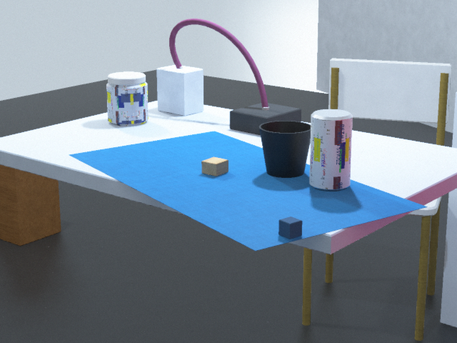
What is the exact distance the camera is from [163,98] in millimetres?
2017

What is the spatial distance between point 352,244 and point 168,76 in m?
2.03

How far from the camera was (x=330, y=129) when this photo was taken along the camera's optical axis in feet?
4.69

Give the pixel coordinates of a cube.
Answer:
[290, 227]

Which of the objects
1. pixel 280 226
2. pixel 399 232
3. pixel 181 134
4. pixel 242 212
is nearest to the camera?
pixel 280 226

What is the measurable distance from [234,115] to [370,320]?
1515mm

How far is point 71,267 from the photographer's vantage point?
142.35 inches

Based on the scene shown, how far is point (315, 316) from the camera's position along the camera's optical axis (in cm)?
317.7

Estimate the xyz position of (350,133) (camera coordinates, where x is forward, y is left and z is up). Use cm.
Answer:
(144.8, -19.3, 6.1)

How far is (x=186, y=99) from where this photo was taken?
197.9 centimetres

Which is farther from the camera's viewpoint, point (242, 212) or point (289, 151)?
point (289, 151)

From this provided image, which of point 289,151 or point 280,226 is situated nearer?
point 280,226

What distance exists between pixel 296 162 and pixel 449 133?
4352 millimetres

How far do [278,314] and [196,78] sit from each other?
1417 mm

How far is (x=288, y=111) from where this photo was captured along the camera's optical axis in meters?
1.85

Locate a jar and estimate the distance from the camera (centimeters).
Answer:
(127,98), 187.8 centimeters

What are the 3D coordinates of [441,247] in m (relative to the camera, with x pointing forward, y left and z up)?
(3.812, -0.889, -0.317)

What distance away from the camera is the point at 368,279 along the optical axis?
3496mm

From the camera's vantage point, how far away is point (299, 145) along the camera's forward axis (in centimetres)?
151.6
